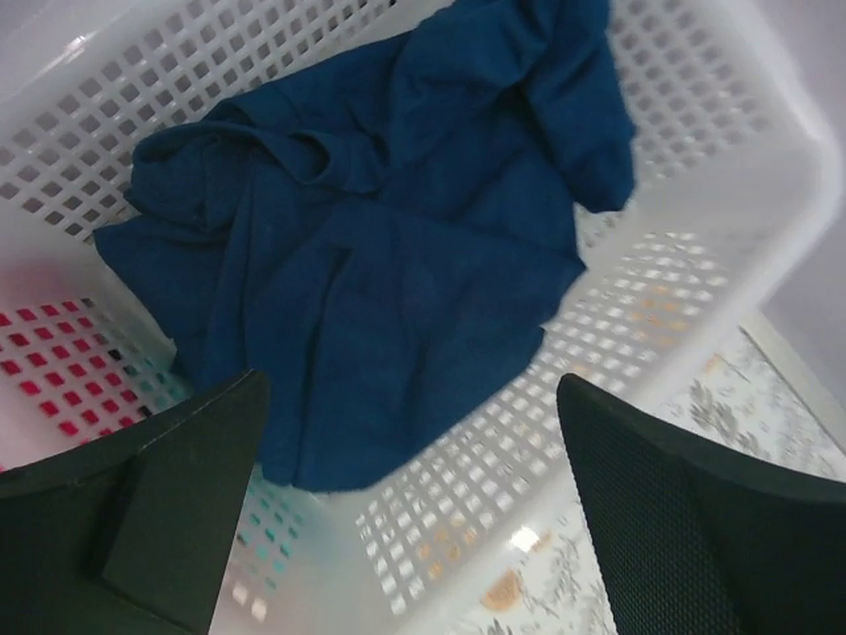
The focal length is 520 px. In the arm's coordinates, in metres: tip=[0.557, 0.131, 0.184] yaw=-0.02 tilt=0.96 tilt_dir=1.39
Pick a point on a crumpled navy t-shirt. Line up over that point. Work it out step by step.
Crumpled navy t-shirt: at (384, 238)
Where the gripper would land: (364, 373)
Offset right in the picture ≈ 0.013 m
Offset up in the picture ≈ 0.070 m
Picture right, in the arm's axes = (cos(yaw), sin(yaw)) = (cos(-0.02), sin(-0.02)) = (1.000, -0.020)
Picture up, in the arm's axes = (-sin(yaw), cos(yaw)) = (0.020, 1.000)
Move = offset right * picture right + offset up * picture up = 0.013 * (1.000, -0.020) + 0.070 * (0.020, 1.000) = (0.014, 0.070) m
Target = tip + move = (0.557, 0.131) + (0.014, 0.070) = (0.571, 0.201) m
Length of the move = sqrt(0.014^2 + 0.070^2) = 0.071 m
Already lined up (within 0.02 m)? 0.071 >= 0.02, so no
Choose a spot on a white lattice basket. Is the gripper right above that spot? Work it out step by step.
White lattice basket: at (702, 252)
Where the gripper would land: (364, 373)
Offset right in the picture ≈ 0.175 m
Offset up in the picture ≈ 0.063 m
Picture right, in the arm's axes = (cos(yaw), sin(yaw)) = (cos(-0.02), sin(-0.02)) = (1.000, -0.020)
Picture up, in the arm's axes = (-sin(yaw), cos(yaw)) = (0.020, 1.000)
Move = offset right * picture right + offset up * picture up = 0.175 * (1.000, -0.020) + 0.063 * (0.020, 1.000) = (0.176, 0.059) m
Target = tip + move = (0.557, 0.131) + (0.176, 0.059) = (0.733, 0.190) m
Length of the move = sqrt(0.176^2 + 0.059^2) = 0.186 m
Lined up (within 0.02 m)? 0.186 >= 0.02, so no
